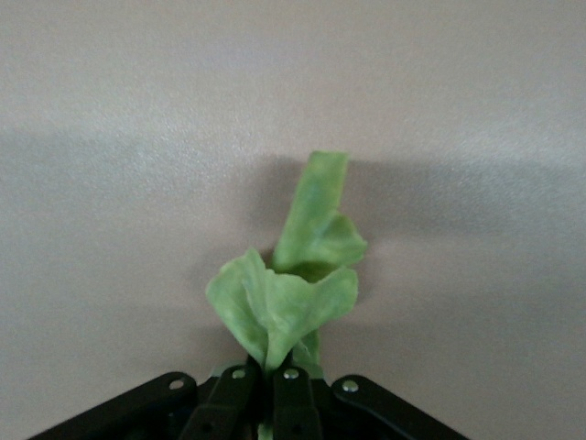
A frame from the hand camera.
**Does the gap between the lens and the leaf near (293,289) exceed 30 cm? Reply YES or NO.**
NO

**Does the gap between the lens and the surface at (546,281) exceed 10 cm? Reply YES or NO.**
YES

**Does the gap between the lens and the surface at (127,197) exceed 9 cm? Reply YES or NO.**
YES

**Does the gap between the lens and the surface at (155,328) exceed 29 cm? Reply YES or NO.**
NO

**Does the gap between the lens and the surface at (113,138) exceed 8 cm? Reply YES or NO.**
YES

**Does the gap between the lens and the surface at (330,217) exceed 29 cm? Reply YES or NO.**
NO

